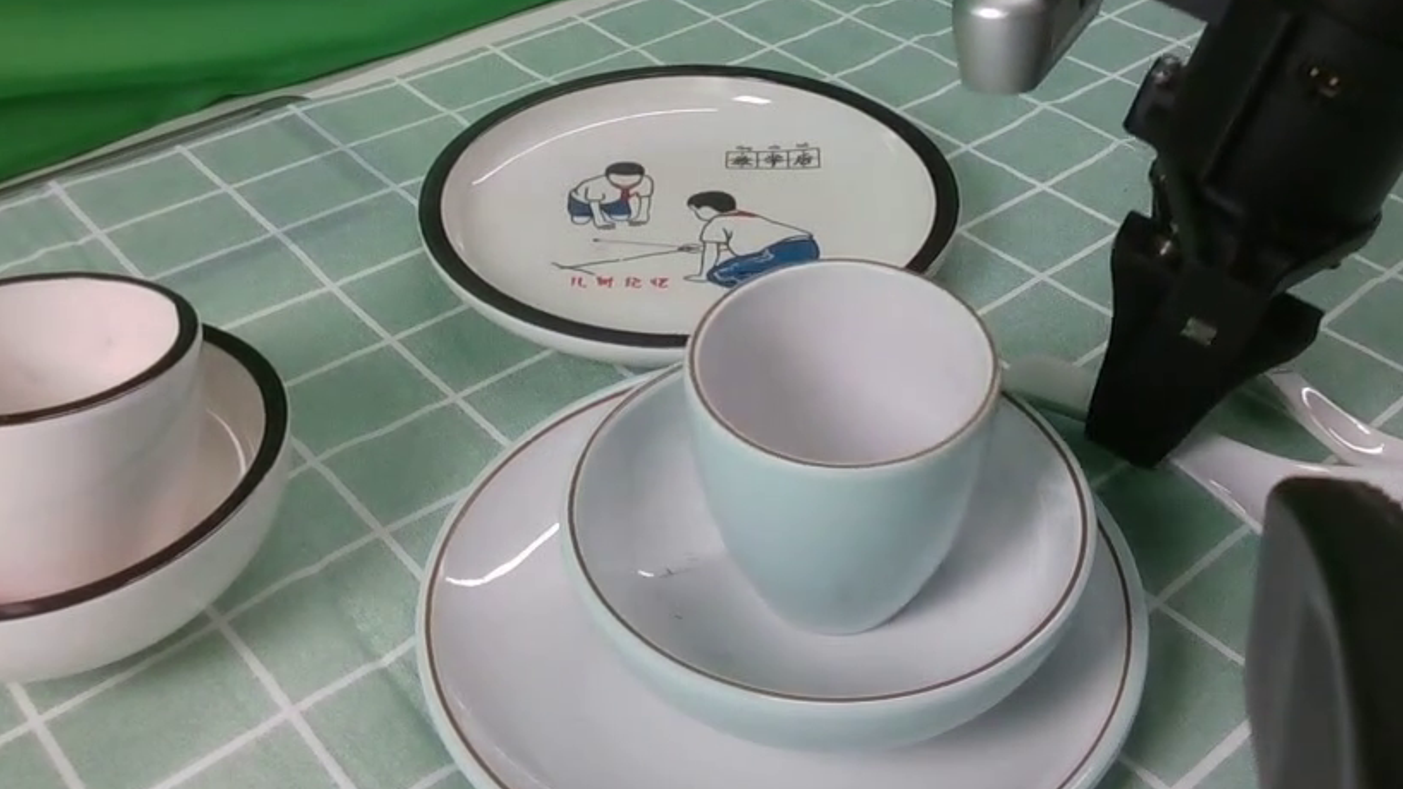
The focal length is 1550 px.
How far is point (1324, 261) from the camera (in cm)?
40.6
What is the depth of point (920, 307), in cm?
38.0
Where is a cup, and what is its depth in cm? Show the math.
Position in the image: (843, 366)
Opposite edges: (777, 612), (873, 263)
Size in pixels = √((873 - 777)² + (612 - 263)²) = 362 px
Real size ≈ 8.8 cm
Distance = focal length · real size / size in pixels = 1550 · 8.8 / 362 = 37.7 cm
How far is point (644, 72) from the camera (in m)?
0.63
